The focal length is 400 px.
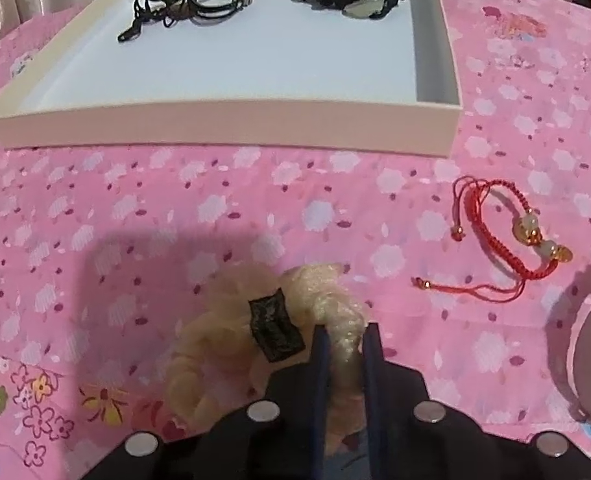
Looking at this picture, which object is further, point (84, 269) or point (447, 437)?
point (84, 269)

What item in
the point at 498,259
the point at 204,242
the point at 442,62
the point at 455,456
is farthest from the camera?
the point at 442,62

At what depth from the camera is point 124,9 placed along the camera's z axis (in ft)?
1.195

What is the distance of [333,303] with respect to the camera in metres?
0.125

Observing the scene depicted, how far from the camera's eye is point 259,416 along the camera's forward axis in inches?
2.90

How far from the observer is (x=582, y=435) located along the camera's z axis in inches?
4.46

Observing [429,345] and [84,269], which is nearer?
[429,345]

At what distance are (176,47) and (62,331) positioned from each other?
0.775 ft

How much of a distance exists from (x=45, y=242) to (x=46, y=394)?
9.0 cm

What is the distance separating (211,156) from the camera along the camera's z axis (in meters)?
0.217

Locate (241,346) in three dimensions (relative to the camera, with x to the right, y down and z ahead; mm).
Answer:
(-18, 35, 129)

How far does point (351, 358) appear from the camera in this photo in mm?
113

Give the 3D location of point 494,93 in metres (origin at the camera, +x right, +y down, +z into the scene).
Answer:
(0.126, -0.095, 0.223)

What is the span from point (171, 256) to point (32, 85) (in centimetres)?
24.0

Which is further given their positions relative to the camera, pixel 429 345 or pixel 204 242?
pixel 204 242

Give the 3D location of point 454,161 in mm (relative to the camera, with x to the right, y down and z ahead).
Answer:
(83, -41, 196)

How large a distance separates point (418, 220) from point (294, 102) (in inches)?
3.21

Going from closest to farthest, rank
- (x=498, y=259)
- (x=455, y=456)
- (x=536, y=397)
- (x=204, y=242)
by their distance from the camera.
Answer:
(x=455, y=456), (x=536, y=397), (x=498, y=259), (x=204, y=242)

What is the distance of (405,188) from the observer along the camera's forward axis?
0.190 meters

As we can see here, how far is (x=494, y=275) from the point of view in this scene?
0.158 metres

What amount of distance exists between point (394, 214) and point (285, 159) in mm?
66

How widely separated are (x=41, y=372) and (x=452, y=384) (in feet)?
0.603

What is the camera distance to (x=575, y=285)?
0.148 metres
